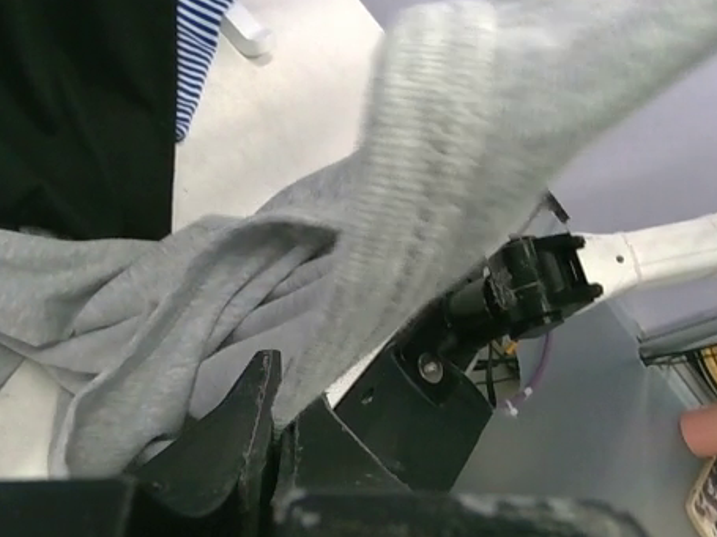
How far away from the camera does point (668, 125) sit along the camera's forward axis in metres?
0.753

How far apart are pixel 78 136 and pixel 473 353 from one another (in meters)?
0.417

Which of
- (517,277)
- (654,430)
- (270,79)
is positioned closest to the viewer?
(517,277)

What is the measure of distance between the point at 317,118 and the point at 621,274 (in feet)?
1.086

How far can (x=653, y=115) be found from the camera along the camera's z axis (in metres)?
0.757

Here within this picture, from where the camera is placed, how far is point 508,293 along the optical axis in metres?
0.562

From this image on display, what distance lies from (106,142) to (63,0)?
0.094m

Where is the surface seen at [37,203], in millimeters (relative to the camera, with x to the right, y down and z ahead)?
(-220, -44, 408)

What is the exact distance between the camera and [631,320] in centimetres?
88.0

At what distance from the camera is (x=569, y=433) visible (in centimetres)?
70.2

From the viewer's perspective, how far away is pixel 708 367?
937 mm

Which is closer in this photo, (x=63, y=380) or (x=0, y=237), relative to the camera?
(x=0, y=237)

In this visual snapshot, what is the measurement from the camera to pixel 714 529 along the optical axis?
790 millimetres

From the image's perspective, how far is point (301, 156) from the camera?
0.619 metres

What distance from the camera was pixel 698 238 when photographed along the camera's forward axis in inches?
22.01

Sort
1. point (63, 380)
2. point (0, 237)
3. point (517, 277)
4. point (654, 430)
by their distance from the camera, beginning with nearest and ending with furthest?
point (0, 237) < point (63, 380) < point (517, 277) < point (654, 430)

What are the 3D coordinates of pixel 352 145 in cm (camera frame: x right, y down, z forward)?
(-0.8, -13.1, 67.3)

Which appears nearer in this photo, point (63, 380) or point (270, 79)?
point (63, 380)

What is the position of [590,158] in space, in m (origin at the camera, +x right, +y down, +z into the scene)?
(0.292, -0.139, 0.817)

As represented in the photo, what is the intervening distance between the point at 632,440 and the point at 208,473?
2.637ft

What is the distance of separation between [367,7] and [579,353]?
0.522 m

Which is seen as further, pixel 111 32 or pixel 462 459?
pixel 462 459

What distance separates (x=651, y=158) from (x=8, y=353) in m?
0.728
